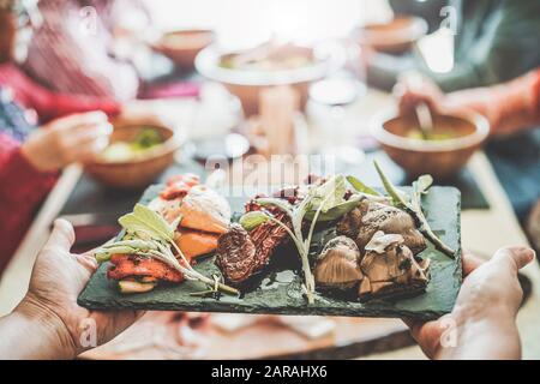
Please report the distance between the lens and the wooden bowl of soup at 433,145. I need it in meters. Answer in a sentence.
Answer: I'd say 1.058 metres.
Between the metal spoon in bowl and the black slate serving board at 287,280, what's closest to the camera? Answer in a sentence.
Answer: The black slate serving board is closer to the camera.
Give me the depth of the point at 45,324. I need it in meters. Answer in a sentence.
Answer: It's about 0.810 metres away.
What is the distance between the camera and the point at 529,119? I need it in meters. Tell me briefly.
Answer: Around 1.328 metres.
